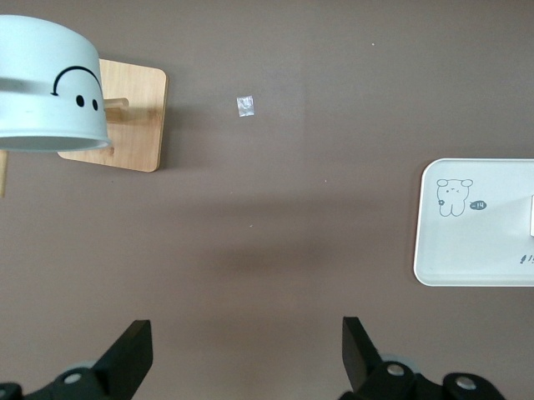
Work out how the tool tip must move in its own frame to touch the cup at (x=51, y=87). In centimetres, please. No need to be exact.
It's 15 cm left, 14 cm up and 8 cm forward.
